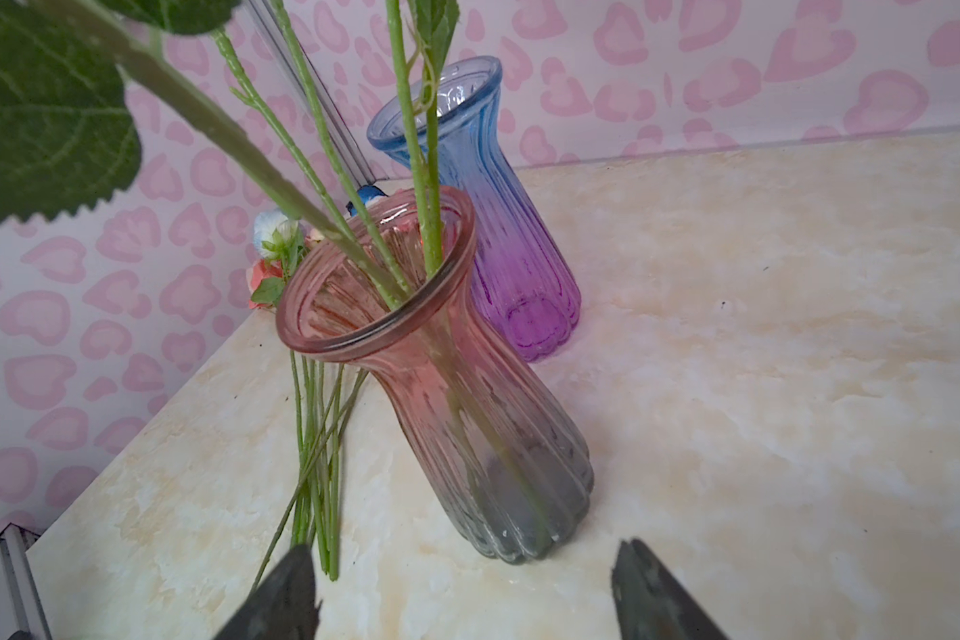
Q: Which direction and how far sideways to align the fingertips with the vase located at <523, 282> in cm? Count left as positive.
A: -4.8
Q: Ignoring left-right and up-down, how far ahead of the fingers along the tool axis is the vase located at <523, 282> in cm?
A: 28.5
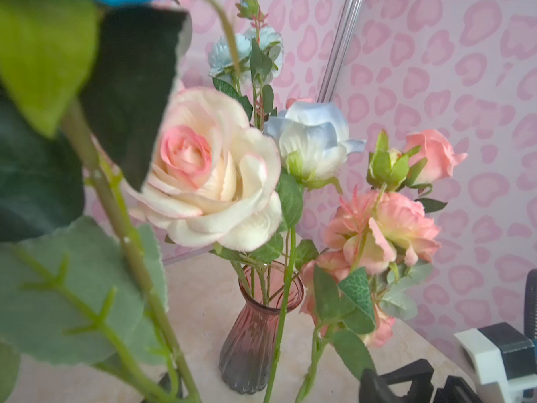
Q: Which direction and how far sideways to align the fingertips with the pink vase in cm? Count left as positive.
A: 3.5
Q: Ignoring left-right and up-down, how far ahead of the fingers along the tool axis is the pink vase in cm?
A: 23.5
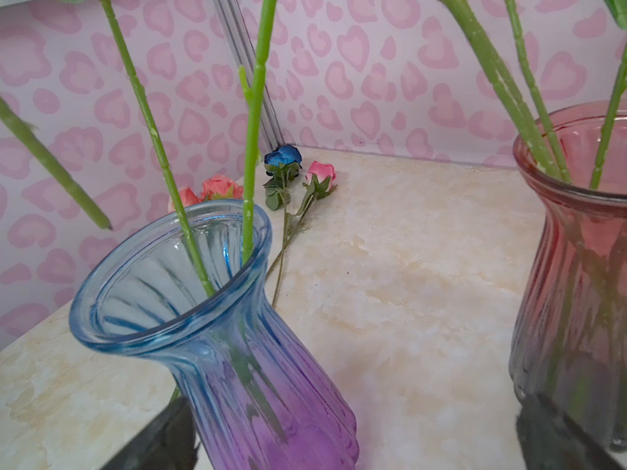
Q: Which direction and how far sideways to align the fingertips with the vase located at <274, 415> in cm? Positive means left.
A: 4.9
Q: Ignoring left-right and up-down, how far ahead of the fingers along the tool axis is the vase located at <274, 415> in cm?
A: 7.9
